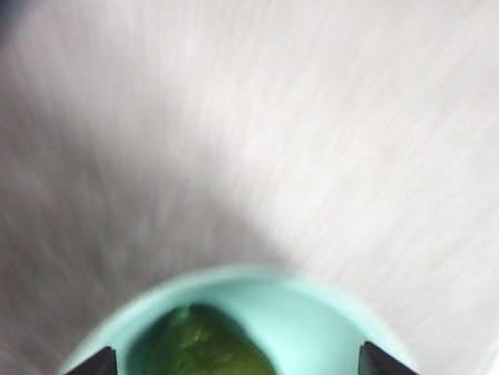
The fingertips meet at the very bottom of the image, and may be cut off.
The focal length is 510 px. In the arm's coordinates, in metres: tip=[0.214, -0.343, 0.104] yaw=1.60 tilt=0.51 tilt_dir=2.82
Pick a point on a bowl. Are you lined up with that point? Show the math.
Bowl: at (310, 328)
Where the gripper would land: (219, 344)
Offset right in the picture ≈ 0.035 m
Offset up in the picture ≈ 0.003 m
Picture right, in the arm's axes = (cos(yaw), sin(yaw)) = (cos(1.60), sin(1.60)) = (-0.029, 1.000)
Picture up, in the arm's axes = (-sin(yaw), cos(yaw)) = (-1.000, -0.029)
Move = offset right · picture right + offset up · picture up = 0.035 · (-0.029, 1.000) + 0.003 · (-1.000, -0.029) = (-0.004, 0.035) m
Target = tip + move = (0.214, -0.343) + (-0.004, 0.035) = (0.210, -0.308) m
Length of the move = √((-0.004)² + 0.035²) = 0.035 m
Lined up (within 0.02 m)? 0.035 ≥ 0.02, so no
